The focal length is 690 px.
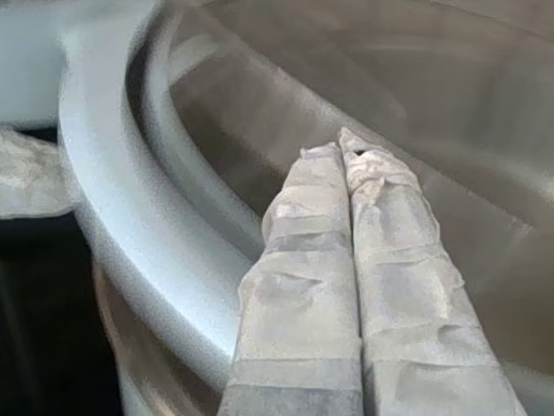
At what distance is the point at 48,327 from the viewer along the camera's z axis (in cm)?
37.8

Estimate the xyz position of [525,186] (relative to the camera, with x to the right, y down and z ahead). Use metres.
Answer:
(0.146, -0.013, 0.399)

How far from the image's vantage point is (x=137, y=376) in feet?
0.79

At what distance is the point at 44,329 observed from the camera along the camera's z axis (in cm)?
37.7

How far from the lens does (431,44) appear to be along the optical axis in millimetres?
404

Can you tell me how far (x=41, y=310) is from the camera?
0.39m

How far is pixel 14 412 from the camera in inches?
13.50

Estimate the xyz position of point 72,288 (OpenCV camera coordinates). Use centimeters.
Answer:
(-11.7, 4.6, 39.6)

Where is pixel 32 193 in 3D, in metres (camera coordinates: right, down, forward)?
(-0.076, -0.005, 0.214)

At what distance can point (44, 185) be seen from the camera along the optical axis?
8.48 inches

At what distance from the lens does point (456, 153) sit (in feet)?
1.34

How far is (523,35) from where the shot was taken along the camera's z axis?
1.335ft
